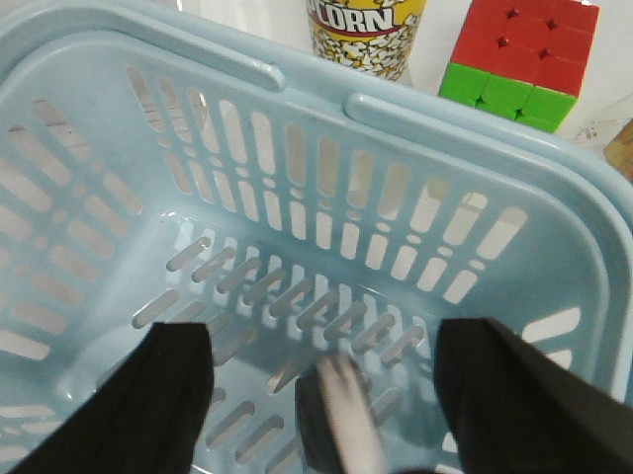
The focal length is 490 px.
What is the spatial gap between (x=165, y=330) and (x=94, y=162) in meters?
0.228

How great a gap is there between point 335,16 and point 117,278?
0.817 ft

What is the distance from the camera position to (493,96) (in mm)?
347

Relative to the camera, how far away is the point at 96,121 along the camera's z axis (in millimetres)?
282

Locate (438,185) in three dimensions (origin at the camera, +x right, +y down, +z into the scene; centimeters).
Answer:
(6.0, -1.9, 23.2)

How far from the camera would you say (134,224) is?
36.9 centimetres

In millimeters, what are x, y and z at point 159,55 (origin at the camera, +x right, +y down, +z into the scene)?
(-73, -81, 232)

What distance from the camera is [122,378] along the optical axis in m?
0.091

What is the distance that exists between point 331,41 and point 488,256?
204mm

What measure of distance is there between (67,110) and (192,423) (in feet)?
0.729

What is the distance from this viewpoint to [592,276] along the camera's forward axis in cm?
20.0

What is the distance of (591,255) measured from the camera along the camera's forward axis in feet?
0.659

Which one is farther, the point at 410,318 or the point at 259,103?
the point at 410,318

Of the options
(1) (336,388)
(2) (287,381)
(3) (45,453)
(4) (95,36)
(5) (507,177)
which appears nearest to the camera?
(3) (45,453)

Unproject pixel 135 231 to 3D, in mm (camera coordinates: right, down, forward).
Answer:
(-135, 5, 372)

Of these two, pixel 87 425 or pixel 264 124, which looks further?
pixel 264 124

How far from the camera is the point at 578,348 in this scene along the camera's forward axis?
0.639ft

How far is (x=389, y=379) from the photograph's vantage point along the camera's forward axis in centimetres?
34.0

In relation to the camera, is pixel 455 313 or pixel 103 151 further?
pixel 455 313

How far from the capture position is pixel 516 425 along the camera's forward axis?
0.083 metres

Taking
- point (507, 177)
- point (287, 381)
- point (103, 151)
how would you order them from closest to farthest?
point (507, 177)
point (103, 151)
point (287, 381)

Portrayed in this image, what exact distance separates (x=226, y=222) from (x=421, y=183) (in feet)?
0.628

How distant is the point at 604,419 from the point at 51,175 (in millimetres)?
287
